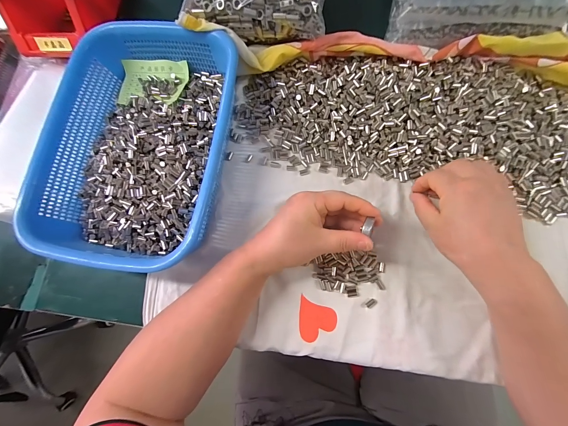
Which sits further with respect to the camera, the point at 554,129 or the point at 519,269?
the point at 554,129

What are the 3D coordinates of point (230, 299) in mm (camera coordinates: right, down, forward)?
(-50, 82, 241)

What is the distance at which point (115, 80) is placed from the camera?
1.156 ft

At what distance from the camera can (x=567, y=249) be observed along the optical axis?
0.904ft

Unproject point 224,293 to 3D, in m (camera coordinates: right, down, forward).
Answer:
(-0.055, 0.076, 0.239)

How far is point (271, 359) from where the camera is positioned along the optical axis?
410 millimetres

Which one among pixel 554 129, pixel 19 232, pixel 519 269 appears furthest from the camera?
pixel 554 129

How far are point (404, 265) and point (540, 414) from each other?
0.492 ft

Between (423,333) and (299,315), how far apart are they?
5.16 inches

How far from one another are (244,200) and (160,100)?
0.176m

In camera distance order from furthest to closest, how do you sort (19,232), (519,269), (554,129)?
(554,129) > (19,232) > (519,269)

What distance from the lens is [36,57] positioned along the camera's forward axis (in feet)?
1.301

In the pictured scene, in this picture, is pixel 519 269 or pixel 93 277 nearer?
pixel 519 269

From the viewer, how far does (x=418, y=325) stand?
10.78 inches

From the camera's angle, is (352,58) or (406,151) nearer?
(406,151)

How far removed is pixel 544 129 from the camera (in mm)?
299

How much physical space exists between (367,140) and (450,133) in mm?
91

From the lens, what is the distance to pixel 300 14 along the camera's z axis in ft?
0.910

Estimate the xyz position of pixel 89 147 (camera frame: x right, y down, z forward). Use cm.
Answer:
(-25.2, -8.4, 33.2)

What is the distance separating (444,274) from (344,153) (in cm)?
17.8

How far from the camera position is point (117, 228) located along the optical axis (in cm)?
29.3

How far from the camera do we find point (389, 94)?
311mm

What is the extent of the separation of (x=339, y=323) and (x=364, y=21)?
0.506 metres
